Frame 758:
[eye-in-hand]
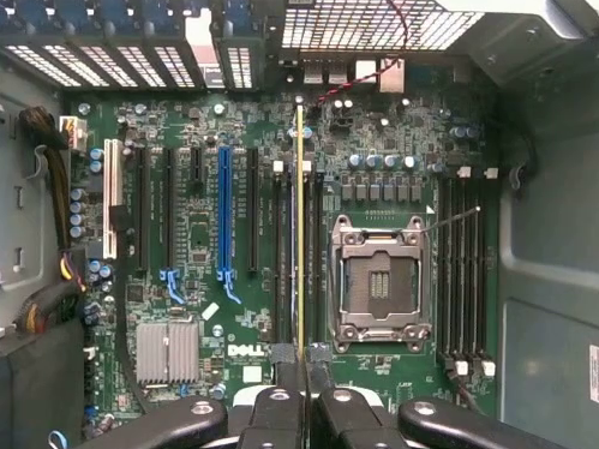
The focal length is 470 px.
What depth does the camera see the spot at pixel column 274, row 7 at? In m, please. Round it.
0.25 meters.
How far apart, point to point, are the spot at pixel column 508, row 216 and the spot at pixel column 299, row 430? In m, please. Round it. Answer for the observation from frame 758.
0.32 meters.
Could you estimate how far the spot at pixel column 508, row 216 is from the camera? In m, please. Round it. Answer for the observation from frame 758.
0.36 meters.
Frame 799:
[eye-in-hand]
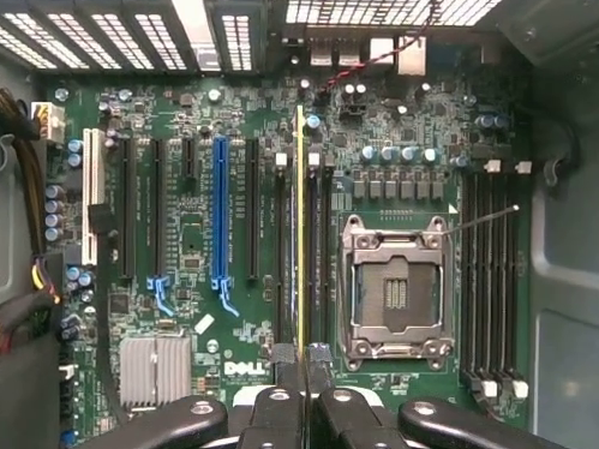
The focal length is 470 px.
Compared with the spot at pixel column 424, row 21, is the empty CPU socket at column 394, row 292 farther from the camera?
Yes.
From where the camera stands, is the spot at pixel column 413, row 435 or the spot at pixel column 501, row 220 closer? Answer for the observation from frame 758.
The spot at pixel column 413, row 435.
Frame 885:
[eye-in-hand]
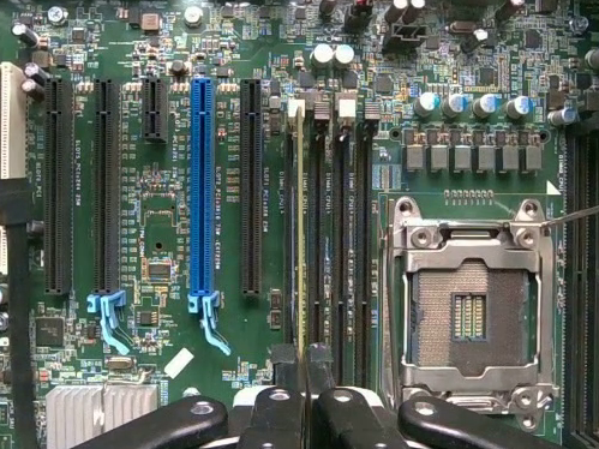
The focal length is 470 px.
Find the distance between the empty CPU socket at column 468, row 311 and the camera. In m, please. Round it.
0.21 meters.
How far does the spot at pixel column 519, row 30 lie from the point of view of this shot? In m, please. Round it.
0.21 meters.
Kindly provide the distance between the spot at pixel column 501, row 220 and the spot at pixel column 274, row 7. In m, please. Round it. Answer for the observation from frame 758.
0.23 meters.
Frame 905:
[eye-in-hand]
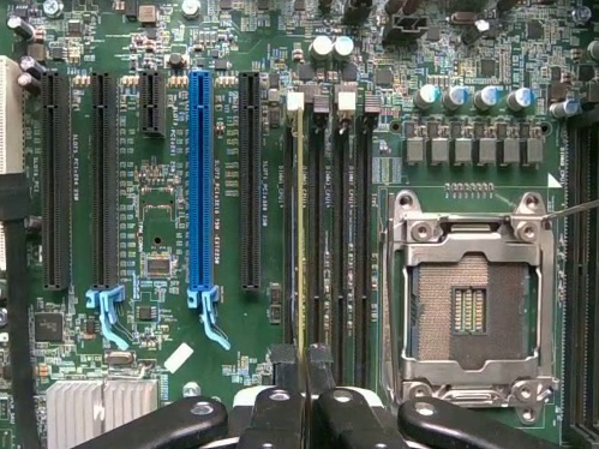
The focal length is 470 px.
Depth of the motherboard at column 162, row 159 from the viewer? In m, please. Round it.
0.20 meters.
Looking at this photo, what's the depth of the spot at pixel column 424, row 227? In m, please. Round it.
0.20 meters.
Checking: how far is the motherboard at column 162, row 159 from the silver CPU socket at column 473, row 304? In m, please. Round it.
0.15 meters.
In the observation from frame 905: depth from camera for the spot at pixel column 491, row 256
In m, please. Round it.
0.21 meters.
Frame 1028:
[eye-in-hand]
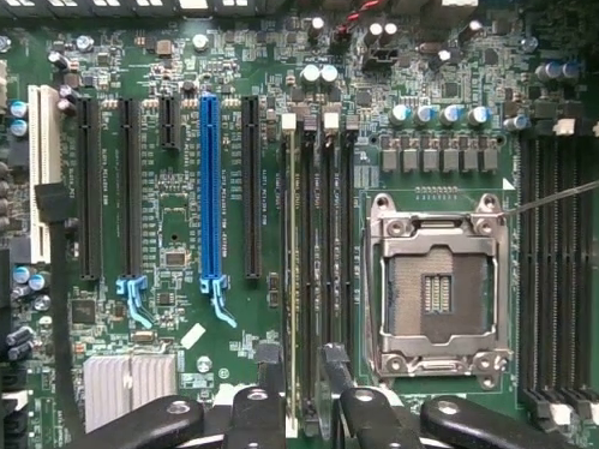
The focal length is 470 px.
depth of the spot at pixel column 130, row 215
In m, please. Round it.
0.23 meters.
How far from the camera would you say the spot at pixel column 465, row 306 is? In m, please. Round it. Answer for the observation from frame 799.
0.32 meters.
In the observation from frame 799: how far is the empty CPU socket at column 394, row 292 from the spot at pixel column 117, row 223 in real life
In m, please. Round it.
0.19 meters.
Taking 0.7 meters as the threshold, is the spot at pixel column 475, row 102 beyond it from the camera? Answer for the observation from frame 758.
No.
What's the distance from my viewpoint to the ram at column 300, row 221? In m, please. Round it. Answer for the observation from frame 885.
0.20 meters.
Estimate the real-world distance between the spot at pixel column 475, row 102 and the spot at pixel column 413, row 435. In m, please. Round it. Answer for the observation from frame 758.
0.32 meters.
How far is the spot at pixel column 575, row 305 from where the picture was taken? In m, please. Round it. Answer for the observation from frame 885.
0.21 meters.
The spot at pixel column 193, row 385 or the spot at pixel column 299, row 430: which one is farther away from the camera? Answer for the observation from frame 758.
The spot at pixel column 193, row 385.
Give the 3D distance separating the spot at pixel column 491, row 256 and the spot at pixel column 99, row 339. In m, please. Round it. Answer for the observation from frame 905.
0.17 meters.
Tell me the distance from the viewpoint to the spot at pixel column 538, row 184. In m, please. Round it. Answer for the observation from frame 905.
0.21 meters.
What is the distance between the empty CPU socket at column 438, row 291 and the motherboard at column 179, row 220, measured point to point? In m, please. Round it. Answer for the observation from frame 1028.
0.14 meters.
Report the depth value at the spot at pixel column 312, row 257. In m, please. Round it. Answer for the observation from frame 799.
0.31 meters.
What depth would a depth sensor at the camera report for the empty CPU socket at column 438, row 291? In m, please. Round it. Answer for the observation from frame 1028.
0.25 meters.
